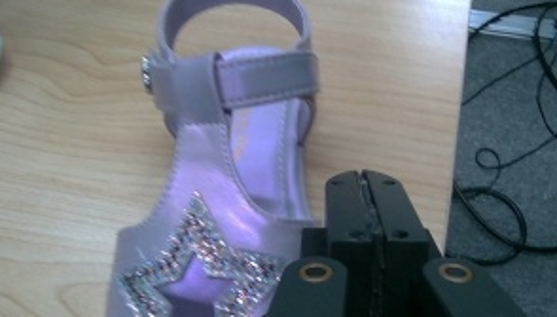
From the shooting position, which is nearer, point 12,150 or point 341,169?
point 341,169

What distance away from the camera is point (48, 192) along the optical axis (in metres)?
0.192

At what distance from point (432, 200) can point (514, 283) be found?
2.374 feet

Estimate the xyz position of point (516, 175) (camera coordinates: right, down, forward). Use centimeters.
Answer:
(52.8, 3.7, 86.0)

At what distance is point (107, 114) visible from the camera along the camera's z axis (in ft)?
0.710

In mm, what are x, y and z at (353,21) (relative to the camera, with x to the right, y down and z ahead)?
(43, -78, 237)

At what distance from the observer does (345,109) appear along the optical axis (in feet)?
0.651

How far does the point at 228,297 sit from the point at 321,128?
11.3 centimetres

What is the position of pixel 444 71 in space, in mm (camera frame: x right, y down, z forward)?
(85, -45, 205)

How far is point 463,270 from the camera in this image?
6.8cm

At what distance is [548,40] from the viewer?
3.562 feet

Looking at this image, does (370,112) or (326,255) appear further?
(370,112)

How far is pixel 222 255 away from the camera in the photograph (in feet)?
0.327

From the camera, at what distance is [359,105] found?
19.9 cm

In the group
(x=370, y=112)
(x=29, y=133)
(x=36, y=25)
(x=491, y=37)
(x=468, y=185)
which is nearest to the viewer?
(x=370, y=112)

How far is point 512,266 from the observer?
751 millimetres

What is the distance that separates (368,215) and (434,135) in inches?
4.41

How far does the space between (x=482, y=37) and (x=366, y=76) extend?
1105 millimetres

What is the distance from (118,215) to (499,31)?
4.080 feet

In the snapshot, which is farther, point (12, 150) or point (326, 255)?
point (12, 150)

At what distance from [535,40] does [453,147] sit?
3.801 feet

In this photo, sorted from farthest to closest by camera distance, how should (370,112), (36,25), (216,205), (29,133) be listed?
(36,25) > (29,133) > (370,112) > (216,205)

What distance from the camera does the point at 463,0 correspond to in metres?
0.237
